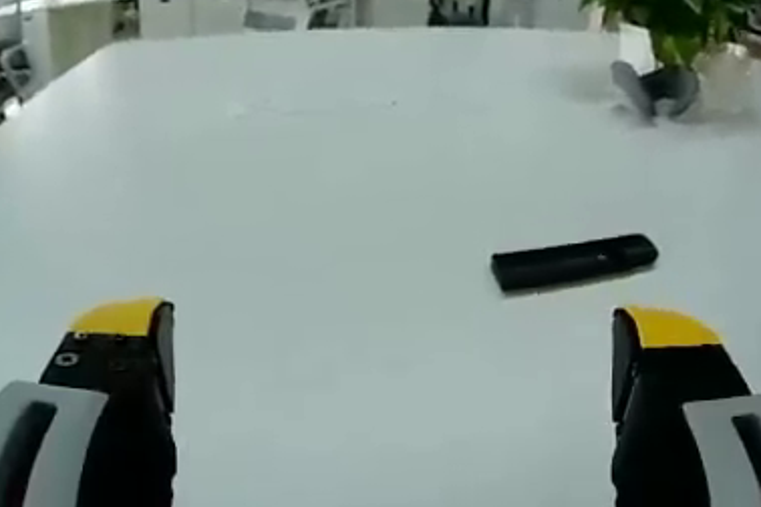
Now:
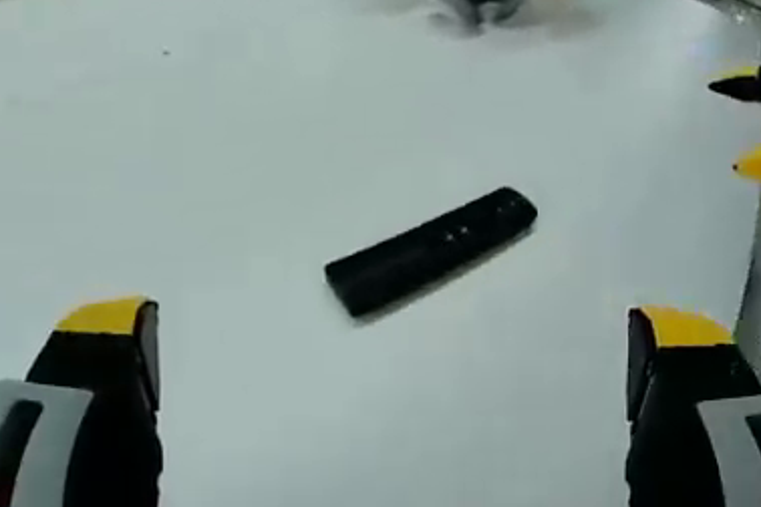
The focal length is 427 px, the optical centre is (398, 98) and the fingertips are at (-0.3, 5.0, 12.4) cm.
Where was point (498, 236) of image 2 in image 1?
[624, 265]
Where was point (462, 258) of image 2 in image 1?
[593, 272]
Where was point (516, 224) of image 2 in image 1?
[640, 260]
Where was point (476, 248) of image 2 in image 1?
[606, 268]
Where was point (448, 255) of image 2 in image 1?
[584, 268]
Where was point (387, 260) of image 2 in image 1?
[538, 262]
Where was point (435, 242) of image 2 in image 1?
[577, 257]
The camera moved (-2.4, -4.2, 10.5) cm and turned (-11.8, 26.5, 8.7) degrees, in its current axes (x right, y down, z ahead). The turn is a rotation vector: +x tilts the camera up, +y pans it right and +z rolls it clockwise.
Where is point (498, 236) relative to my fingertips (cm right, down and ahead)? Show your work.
In image 1: (624, 265)
Lens distortion: too large to triangulate
Depth: about 26.8 cm
Right of the camera: about 6.6 cm
Down from the camera: about 9.2 cm
From the fingertips = (right, down, depth) - fingertips = (6.6, 9.2, 26.8) - (-0.3, 5.0, 12.4) = (6.9, 4.2, 14.4) cm
Between the fingers? no
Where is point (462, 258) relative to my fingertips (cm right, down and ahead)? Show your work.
In image 1: (593, 272)
Lens distortion: too large to triangulate
Depth: about 25.1 cm
Right of the camera: about 3.9 cm
Down from the camera: about 10.0 cm
From the fingertips = (right, down, depth) - fingertips = (3.9, 10.0, 25.1) - (-0.3, 5.0, 12.4) = (4.2, 5.0, 12.7) cm
Between the fingers? no
